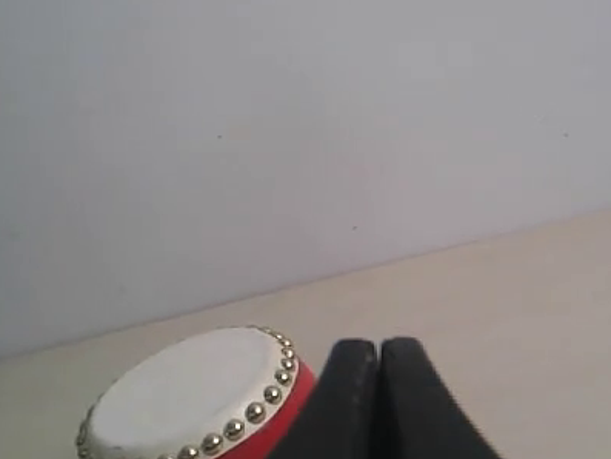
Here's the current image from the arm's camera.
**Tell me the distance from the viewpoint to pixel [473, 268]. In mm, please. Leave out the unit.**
657

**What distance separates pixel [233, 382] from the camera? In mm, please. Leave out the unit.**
402

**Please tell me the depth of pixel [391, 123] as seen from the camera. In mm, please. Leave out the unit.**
666

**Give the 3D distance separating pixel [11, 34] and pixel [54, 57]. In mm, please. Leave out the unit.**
40

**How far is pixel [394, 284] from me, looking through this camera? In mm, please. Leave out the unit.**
680

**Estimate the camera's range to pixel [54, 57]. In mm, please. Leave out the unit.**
684

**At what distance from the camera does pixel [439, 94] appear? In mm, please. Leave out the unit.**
649

